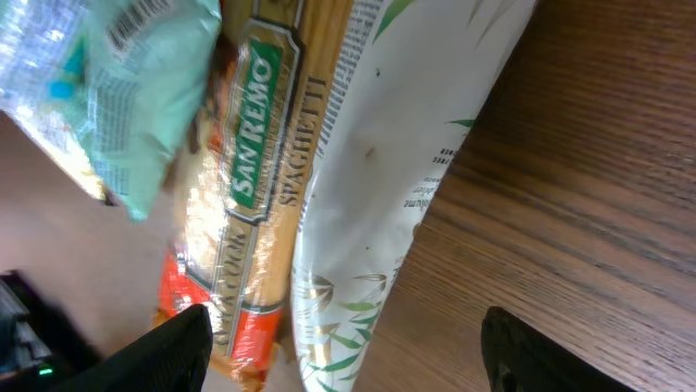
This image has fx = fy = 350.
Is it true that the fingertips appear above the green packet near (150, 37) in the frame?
No

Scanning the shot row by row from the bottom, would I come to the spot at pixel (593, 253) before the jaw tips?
No

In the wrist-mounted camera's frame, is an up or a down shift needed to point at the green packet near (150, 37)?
Up

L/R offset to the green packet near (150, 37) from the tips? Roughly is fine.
Left: 0.07 m

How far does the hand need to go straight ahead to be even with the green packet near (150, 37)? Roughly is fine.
0.06 m

